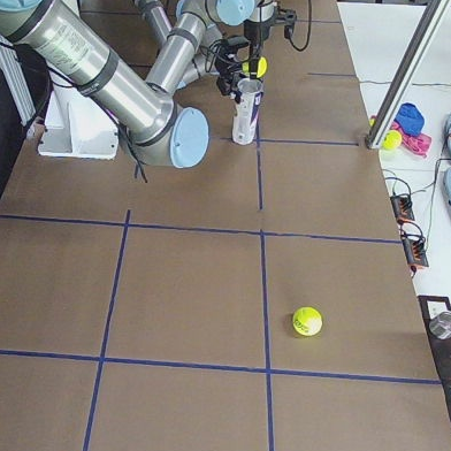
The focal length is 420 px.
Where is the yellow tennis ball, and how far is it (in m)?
(307, 320), 1.014 m
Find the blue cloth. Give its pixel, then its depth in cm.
(409, 116), 168.1 cm
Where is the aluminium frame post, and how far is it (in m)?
(437, 14), 1.059 m
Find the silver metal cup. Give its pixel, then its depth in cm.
(444, 325), 108.8 cm
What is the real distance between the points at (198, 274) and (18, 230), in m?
0.541
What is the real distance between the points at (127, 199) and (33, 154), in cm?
38.1
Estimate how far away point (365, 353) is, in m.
1.034
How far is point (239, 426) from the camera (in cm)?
93.8
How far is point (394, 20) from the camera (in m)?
2.138
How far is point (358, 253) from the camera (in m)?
1.199
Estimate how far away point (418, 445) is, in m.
0.914
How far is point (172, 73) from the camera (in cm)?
99.4
